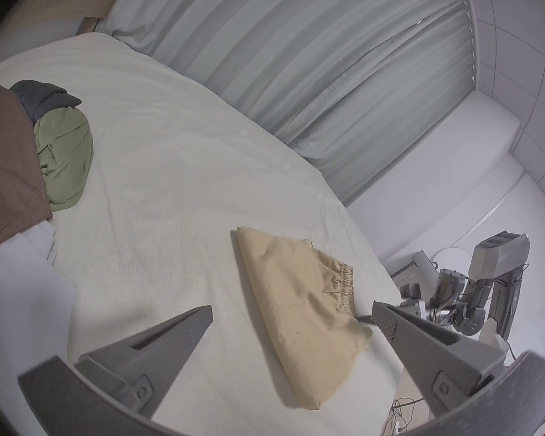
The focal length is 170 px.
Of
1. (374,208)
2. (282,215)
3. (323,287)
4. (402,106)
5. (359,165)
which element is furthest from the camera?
(374,208)

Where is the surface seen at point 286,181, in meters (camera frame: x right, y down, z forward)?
(0.052, -0.137, 0.637)

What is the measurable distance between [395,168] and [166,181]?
7.630 ft

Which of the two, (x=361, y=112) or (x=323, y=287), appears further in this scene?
(x=361, y=112)

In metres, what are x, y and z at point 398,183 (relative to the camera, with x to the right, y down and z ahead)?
(1.518, -0.430, 1.739)

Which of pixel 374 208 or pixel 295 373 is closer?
pixel 295 373

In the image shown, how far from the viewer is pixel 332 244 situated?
53.3cm

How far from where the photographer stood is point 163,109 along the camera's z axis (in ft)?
1.176

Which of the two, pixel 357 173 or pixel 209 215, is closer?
pixel 209 215

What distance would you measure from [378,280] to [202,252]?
2.435 feet

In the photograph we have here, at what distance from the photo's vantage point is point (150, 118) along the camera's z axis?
0.299 m

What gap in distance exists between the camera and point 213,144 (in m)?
0.425

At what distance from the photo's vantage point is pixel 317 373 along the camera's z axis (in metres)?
0.149

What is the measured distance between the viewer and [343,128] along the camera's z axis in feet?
4.237

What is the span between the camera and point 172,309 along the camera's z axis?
0.146 m

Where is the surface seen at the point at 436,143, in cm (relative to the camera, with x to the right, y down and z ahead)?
(196.6, -93.1, 143.0)

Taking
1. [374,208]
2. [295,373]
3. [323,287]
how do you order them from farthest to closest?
1. [374,208]
2. [323,287]
3. [295,373]

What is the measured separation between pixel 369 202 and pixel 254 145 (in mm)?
1815

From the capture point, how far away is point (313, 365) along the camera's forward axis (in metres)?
0.156

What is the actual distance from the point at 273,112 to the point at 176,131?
38.68 inches

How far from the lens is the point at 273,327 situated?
181mm

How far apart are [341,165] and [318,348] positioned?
5.683ft

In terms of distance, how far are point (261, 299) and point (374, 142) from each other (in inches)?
72.72
